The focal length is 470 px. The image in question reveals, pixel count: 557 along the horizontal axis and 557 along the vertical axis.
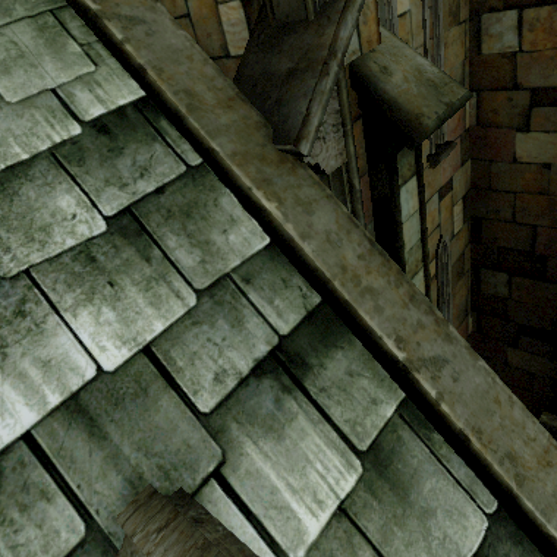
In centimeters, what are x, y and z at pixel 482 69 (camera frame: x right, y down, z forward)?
(241, -255, 594)

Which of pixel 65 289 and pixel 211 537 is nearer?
pixel 211 537

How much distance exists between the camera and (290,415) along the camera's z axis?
281 cm

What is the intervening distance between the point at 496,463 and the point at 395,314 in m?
1.05

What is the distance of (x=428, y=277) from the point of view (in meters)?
5.06

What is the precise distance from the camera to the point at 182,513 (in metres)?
2.24

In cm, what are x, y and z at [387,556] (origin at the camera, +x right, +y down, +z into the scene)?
(56, 150, 281)

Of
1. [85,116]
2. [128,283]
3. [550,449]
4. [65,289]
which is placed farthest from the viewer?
[550,449]

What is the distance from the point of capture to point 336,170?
384 cm

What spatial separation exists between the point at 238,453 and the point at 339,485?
0.63 m

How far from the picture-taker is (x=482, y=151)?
258 inches

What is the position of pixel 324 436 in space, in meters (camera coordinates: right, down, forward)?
(0.24, 0.90, 2.86)

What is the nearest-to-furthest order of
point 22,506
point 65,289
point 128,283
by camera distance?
point 22,506 < point 65,289 < point 128,283

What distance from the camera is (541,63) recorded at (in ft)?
18.3

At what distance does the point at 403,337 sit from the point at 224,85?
2131mm

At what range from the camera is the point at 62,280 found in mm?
2421

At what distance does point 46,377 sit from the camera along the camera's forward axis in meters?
2.23

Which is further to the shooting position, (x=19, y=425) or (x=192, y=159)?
(x=192, y=159)

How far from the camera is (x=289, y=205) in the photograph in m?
3.18

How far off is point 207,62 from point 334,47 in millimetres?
908

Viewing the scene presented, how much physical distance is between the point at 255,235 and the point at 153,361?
1.08 m

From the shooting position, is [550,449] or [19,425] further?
[550,449]

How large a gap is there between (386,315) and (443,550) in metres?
1.35
